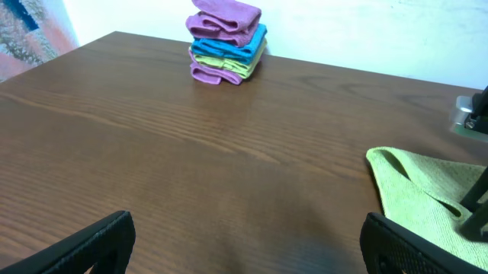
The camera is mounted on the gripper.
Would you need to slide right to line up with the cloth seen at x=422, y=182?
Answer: yes
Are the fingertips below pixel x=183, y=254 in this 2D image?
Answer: no
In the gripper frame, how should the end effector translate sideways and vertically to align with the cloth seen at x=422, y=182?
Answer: right: 222 mm and down: 113 mm
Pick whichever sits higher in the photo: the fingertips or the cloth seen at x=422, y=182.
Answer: the cloth seen at x=422, y=182
